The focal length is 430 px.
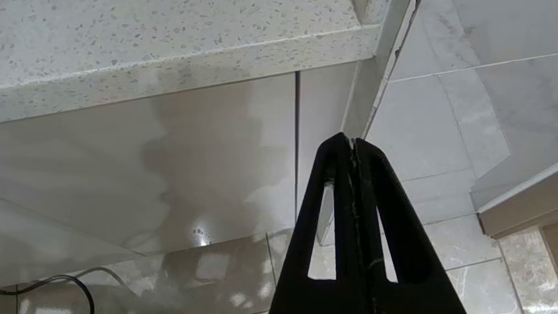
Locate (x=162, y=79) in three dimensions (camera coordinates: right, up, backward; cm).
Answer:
(-8.0, 5.3, -30.6)

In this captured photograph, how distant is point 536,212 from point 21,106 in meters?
0.992

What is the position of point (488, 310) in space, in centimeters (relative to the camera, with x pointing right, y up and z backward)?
(56.2, -41.4, -110.8)

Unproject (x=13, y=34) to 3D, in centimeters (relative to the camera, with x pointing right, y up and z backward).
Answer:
(-17.4, 8.0, -29.7)

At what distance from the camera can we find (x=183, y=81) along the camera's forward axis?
311 mm

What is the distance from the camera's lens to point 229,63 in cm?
30.2

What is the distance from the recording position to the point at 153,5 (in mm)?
303

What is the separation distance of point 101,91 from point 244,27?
0.107m

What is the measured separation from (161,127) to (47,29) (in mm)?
134

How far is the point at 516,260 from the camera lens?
45.10 inches

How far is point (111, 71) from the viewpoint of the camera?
0.947 feet

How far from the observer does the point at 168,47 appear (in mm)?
291

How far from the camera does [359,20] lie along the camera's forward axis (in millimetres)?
297

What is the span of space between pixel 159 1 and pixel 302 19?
99mm

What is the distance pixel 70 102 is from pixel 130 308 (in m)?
0.936

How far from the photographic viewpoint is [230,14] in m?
0.299

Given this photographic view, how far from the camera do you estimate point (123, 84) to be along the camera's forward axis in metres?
0.301
